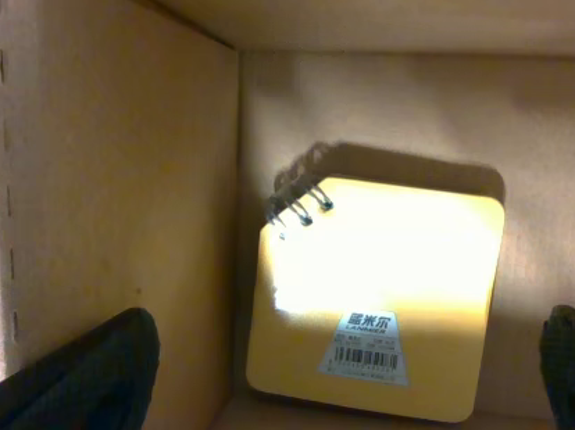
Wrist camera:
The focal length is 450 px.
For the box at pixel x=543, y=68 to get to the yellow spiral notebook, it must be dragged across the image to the left.
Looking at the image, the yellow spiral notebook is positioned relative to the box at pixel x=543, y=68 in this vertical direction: down.
